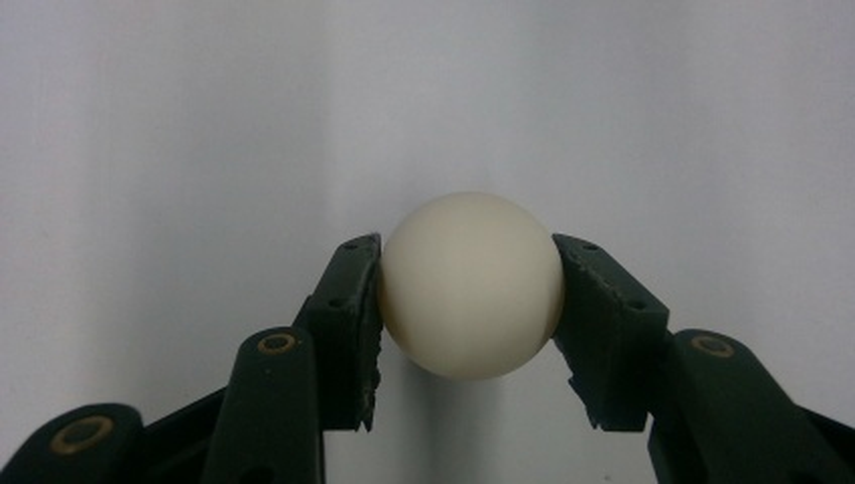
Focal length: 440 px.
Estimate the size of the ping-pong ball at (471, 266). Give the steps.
Actual size ~ 3.5 cm
Opposite edges: (471, 194), (471, 378)
Size in pixels = 378 - 194 = 184 px
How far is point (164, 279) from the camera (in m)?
0.139
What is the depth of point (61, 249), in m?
0.139
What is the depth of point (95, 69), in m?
0.142
